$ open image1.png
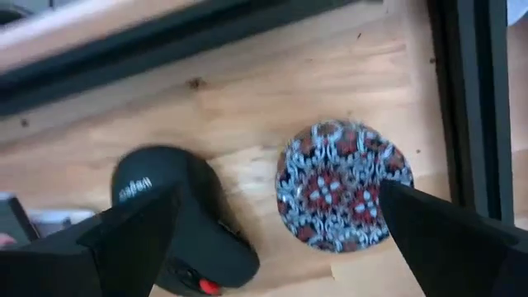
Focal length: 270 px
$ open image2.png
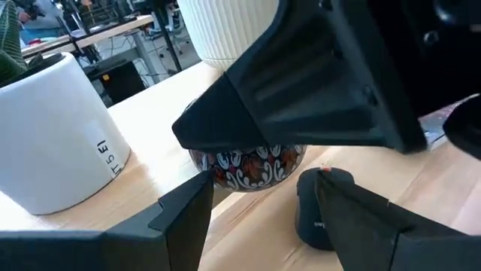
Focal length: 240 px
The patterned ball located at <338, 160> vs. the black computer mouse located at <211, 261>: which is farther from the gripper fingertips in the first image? the black computer mouse
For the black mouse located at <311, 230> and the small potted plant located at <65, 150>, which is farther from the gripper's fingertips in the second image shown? the black mouse
